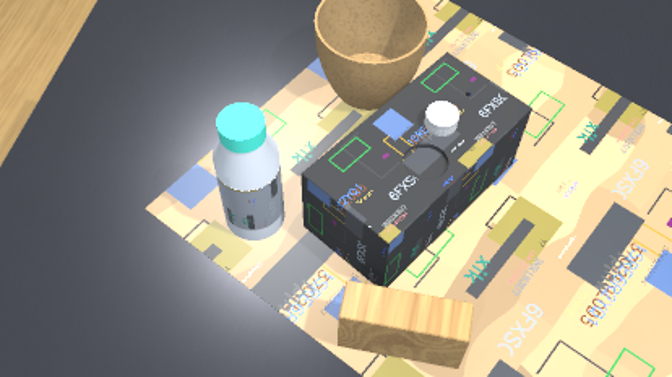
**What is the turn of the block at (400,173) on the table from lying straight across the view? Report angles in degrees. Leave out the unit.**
47

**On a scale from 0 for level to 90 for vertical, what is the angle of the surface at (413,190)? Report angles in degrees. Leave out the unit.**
0

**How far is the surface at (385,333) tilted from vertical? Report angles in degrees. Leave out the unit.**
1

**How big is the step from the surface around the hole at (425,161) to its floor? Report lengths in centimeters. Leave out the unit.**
0.4

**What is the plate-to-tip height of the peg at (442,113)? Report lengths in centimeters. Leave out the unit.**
1.0

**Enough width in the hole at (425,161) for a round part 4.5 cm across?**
no

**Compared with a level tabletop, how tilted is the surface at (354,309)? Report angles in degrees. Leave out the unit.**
1

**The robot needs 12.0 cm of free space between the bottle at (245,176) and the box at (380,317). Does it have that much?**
no

